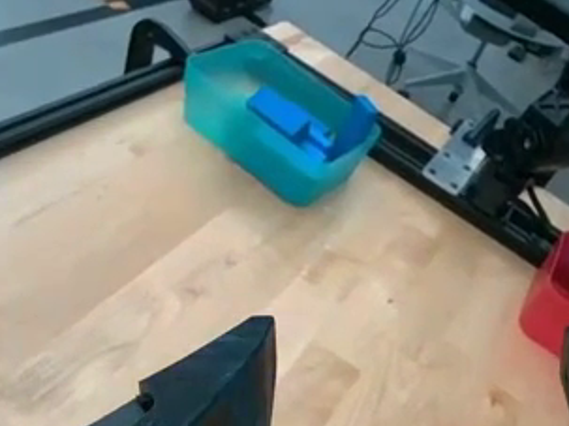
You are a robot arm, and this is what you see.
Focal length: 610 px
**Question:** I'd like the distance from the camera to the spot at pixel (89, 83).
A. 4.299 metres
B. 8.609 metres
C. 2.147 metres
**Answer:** C. 2.147 metres

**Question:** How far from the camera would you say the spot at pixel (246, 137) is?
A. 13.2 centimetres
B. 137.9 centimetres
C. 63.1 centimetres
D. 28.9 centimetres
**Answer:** C. 63.1 centimetres

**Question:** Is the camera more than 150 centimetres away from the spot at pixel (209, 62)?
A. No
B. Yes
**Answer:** A. No

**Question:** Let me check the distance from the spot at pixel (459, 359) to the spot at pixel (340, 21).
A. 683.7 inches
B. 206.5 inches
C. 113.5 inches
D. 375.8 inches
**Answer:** C. 113.5 inches

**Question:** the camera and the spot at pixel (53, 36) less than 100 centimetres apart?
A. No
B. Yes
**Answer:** A. No

